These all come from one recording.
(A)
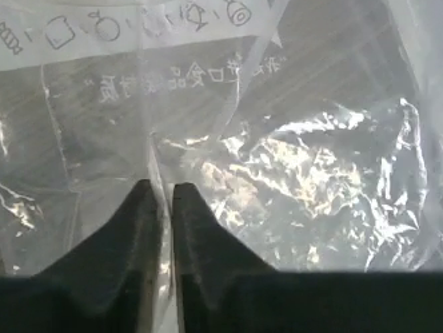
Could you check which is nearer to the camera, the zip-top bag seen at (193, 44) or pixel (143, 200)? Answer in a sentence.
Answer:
Depth-wise, of the zip-top bag seen at (193, 44) and pixel (143, 200), the nearer is pixel (143, 200).
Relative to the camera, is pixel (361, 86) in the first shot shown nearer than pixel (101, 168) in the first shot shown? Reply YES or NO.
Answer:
NO
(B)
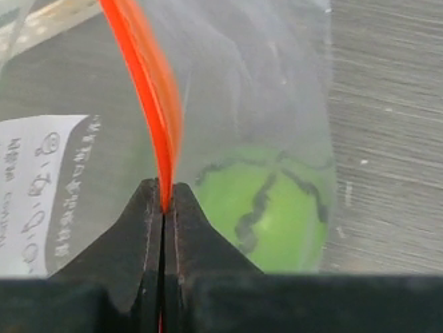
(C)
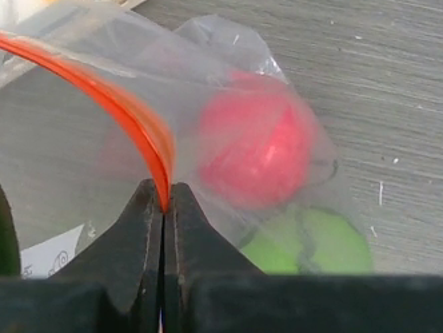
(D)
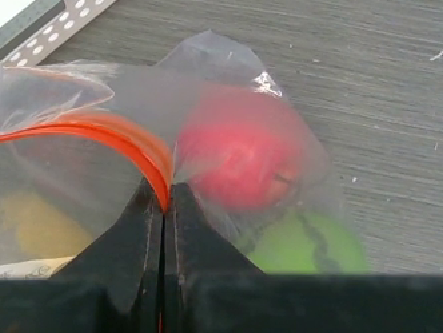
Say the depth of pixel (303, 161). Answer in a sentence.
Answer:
Seen from the camera, pixel (303, 161) lies at a depth of 0.376 metres.
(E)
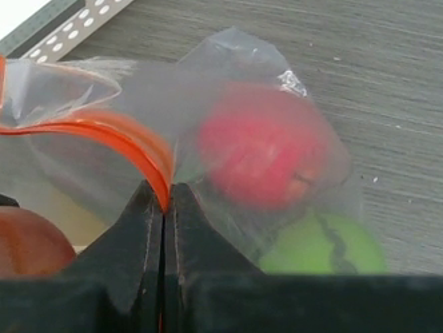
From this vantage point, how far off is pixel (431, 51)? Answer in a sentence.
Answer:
The depth of pixel (431, 51) is 0.391 metres.
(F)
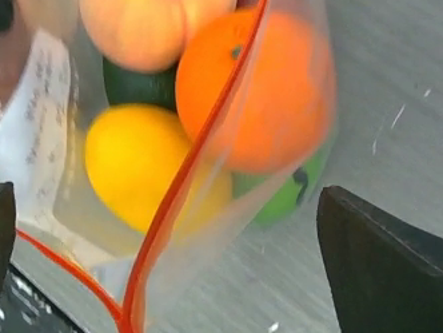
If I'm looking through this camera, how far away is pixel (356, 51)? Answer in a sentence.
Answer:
Pixel (356, 51) is at a depth of 0.377 metres.
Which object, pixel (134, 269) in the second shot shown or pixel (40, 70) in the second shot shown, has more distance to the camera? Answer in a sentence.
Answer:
When pixel (134, 269) in the second shot shown and pixel (40, 70) in the second shot shown are compared by camera distance, the farther is pixel (40, 70) in the second shot shown.
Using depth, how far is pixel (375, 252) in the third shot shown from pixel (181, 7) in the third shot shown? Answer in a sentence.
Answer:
From pixel (375, 252) in the third shot shown to pixel (181, 7) in the third shot shown it is 0.222 metres.
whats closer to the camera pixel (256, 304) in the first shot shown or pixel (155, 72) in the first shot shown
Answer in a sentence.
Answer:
When pixel (256, 304) in the first shot shown and pixel (155, 72) in the first shot shown are compared by distance to the camera, the closer is pixel (256, 304) in the first shot shown.
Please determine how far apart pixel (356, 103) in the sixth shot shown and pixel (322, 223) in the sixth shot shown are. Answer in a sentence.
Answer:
Between pixel (356, 103) in the sixth shot shown and pixel (322, 223) in the sixth shot shown, the distance is 0.245 metres.
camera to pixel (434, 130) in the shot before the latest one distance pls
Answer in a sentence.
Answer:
The range from the camera to pixel (434, 130) in the shot before the latest one is 0.382 metres.
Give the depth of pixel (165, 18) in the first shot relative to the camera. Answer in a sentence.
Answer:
From the lens, pixel (165, 18) in the first shot is about 0.191 metres away.
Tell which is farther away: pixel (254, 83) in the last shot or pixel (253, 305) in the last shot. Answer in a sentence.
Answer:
Of pixel (254, 83) in the last shot and pixel (253, 305) in the last shot, the one sitting further away is pixel (253, 305) in the last shot.
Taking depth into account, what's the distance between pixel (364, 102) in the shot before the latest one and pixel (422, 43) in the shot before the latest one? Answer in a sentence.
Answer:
The vector from pixel (364, 102) in the shot before the latest one to pixel (422, 43) in the shot before the latest one has a length of 0.062 metres.
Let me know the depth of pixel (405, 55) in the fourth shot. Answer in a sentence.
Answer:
The distance from the camera to pixel (405, 55) in the fourth shot is 0.397 metres.
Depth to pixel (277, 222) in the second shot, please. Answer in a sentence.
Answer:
The distance between the lens and pixel (277, 222) in the second shot is 0.363 metres.
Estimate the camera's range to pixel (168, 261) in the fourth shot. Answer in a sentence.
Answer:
Measured from the camera, pixel (168, 261) in the fourth shot is 0.092 metres away.
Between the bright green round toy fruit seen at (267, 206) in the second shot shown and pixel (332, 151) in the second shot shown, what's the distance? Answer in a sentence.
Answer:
Measured in 3D, the distance from the bright green round toy fruit seen at (267, 206) in the second shot shown to pixel (332, 151) in the second shot shown is 0.061 metres.
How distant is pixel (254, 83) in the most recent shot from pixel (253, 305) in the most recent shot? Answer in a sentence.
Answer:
The real-world distance between pixel (253, 305) in the most recent shot and pixel (254, 83) in the most recent shot is approximately 0.213 metres.
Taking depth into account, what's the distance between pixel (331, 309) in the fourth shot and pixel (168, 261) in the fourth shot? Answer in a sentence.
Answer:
The distance of pixel (331, 309) in the fourth shot from pixel (168, 261) in the fourth shot is about 0.060 metres.
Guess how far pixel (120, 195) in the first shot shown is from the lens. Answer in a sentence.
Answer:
The distance between the lens and pixel (120, 195) in the first shot shown is 0.193 metres.
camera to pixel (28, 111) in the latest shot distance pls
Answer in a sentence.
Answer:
Seen from the camera, pixel (28, 111) in the latest shot lies at a depth of 0.214 metres.
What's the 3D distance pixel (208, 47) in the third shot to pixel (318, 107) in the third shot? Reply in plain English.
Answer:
Straight-line distance, pixel (208, 47) in the third shot to pixel (318, 107) in the third shot: 0.090 metres.
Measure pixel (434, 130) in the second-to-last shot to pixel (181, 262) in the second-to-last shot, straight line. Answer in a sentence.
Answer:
Taking depth into account, pixel (434, 130) in the second-to-last shot and pixel (181, 262) in the second-to-last shot are 0.334 metres apart.
